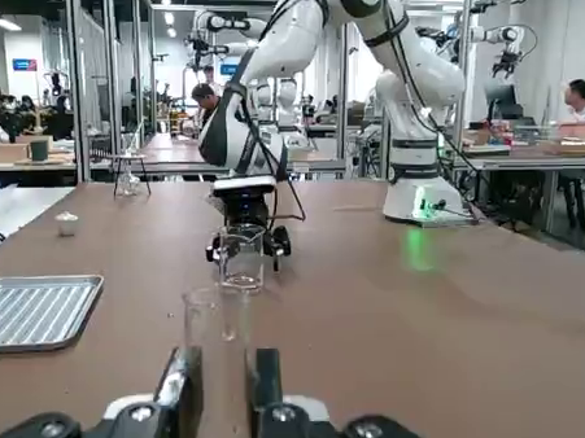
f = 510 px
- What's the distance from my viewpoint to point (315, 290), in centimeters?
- Around 82.6 cm
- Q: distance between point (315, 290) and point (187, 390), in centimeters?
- Around 70.3 cm
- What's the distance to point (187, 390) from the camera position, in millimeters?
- Around 129 mm
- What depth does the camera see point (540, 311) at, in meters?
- Around 0.763 m
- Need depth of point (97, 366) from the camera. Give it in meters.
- Around 0.570 m
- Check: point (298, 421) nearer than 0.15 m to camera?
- Yes
